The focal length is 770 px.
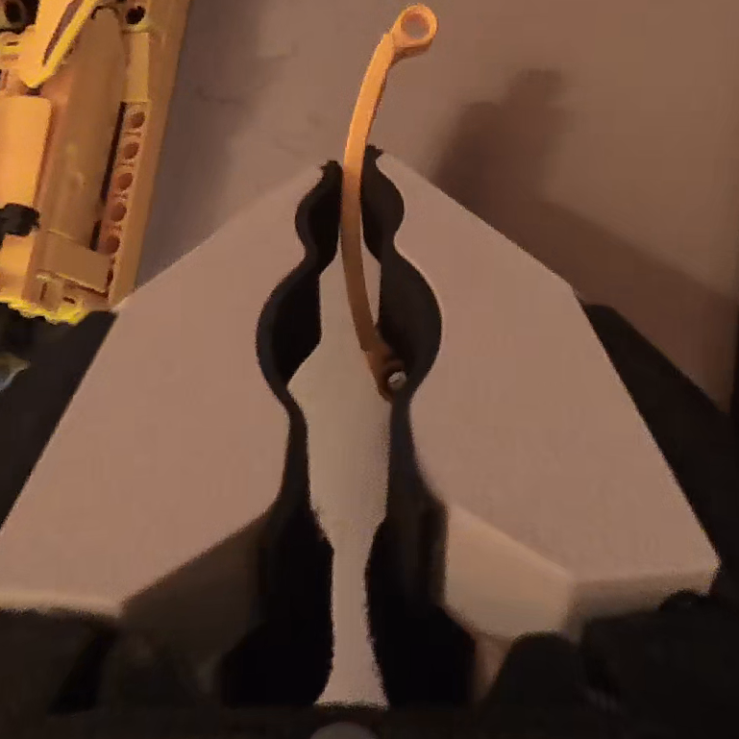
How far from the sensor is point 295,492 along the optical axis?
0.251ft

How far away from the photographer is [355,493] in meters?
0.16

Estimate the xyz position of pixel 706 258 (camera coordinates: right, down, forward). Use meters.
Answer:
(0.065, -0.022, 0.148)

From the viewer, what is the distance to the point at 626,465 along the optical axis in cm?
7.9

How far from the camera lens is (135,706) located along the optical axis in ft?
0.20

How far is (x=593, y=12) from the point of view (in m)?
0.16

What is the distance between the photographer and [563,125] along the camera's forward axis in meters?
0.16

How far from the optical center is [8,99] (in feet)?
0.50

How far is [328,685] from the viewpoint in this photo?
161mm

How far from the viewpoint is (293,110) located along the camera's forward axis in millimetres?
179

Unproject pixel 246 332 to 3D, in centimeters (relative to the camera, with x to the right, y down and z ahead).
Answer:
(-1.5, -0.5, 9.2)
